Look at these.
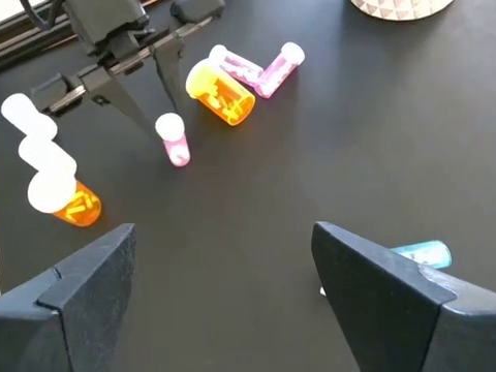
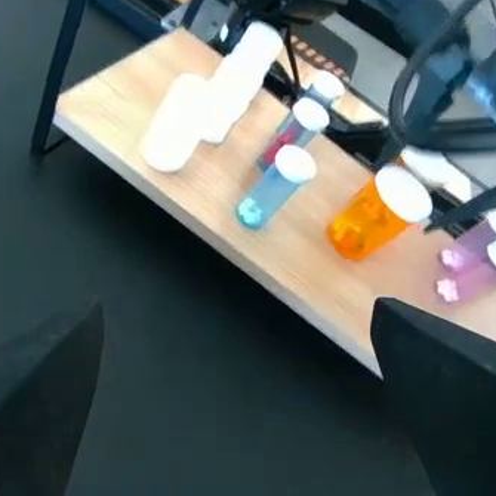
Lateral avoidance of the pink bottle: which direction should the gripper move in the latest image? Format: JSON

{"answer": "left"}

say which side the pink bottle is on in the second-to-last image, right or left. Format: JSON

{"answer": "left"}

